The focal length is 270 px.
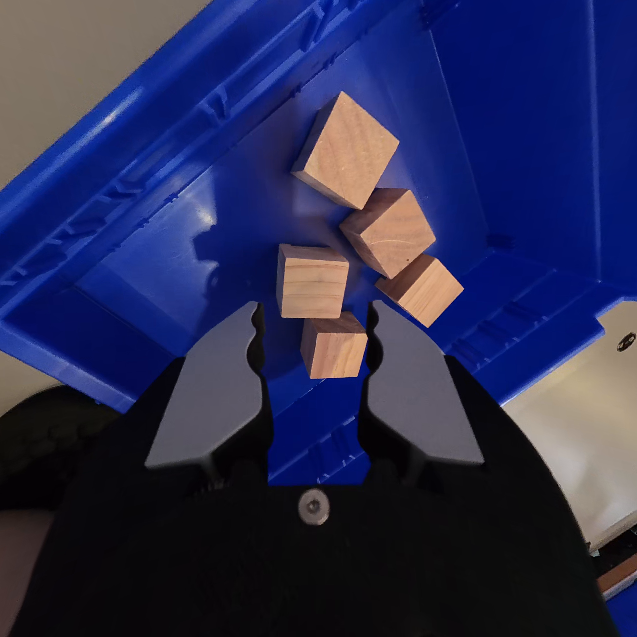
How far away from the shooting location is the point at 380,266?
174 mm

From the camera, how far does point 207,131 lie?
0.109 metres

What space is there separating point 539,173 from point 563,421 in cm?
52.4

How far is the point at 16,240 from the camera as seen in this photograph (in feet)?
0.260

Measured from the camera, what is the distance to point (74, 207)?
8.7cm

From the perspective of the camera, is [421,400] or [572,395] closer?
[421,400]

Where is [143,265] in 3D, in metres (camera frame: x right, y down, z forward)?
(-0.112, -0.034, 0.171)

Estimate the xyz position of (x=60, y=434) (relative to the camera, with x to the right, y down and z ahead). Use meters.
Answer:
(-0.182, 0.081, 0.189)

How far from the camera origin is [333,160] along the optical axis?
13.7 centimetres

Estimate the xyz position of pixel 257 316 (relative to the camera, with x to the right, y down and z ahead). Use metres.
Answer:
(-0.027, -0.001, 0.118)

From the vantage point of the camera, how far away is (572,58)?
0.118 metres

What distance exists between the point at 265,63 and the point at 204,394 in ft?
0.374

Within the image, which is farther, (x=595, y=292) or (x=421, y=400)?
(x=595, y=292)

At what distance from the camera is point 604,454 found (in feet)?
2.000

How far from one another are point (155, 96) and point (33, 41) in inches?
4.87

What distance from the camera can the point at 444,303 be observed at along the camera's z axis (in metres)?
0.198

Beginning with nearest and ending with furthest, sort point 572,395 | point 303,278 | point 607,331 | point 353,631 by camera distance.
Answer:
point 353,631, point 303,278, point 607,331, point 572,395

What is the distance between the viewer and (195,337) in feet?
0.663

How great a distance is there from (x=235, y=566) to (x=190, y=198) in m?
0.174

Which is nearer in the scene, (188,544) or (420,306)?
(188,544)

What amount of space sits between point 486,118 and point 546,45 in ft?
0.144

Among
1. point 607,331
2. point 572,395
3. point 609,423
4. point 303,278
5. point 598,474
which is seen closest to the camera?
point 303,278

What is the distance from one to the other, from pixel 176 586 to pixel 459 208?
0.820 feet
